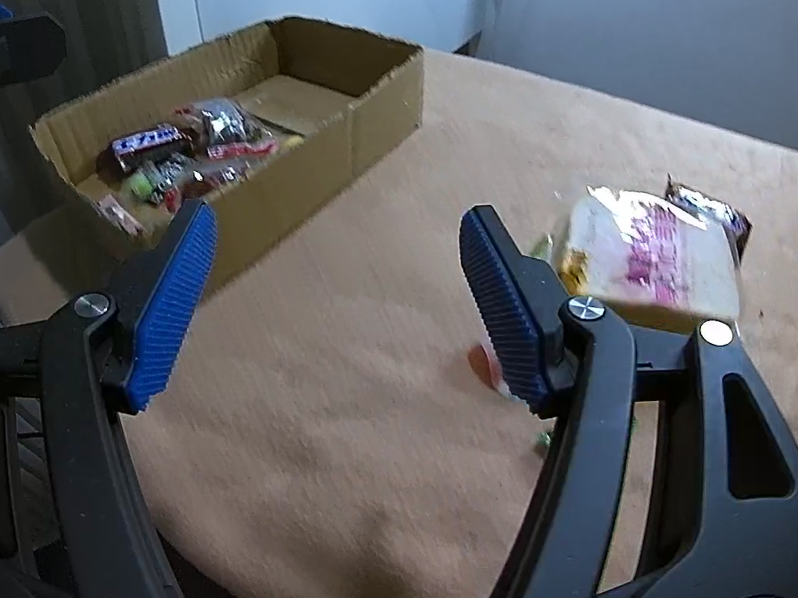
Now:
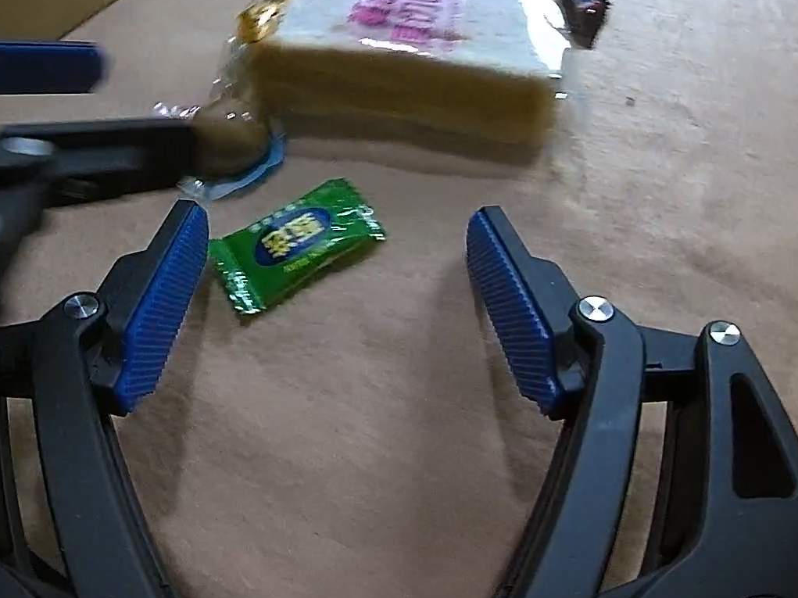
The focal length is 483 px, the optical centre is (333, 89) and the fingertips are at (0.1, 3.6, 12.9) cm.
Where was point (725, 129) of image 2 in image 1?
out of view
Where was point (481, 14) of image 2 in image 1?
[698, 269]
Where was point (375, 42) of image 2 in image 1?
[643, 297]
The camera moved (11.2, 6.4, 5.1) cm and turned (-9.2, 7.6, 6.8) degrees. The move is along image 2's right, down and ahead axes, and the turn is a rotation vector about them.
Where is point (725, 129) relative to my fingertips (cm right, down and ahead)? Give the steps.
Same point in image 1: out of view, so can't triangulate
Estimated depth ~ 14.2 cm
Right of the camera ~ 15.4 cm
Down from the camera ~ 1.6 cm
Offset = (right, down, depth) - fingertips = (15.4, 1.6, 14.2) - (0.1, 3.6, 12.9) = (15.3, -2.0, 1.3) cm
Between the fingers? no
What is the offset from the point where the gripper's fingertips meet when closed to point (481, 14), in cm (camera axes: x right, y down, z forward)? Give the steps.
Same point in image 1: (698, 269)
Lens distortion: too large to triangulate
Estimated depth ~ 15.7 cm
Right of the camera ~ 5.0 cm
Down from the camera ~ -2.5 cm
Offset = (right, down, depth) - fingertips = (5.0, -2.5, 15.7) - (0.1, 3.6, 12.9) = (4.9, -6.1, 2.8) cm
Between the fingers? no
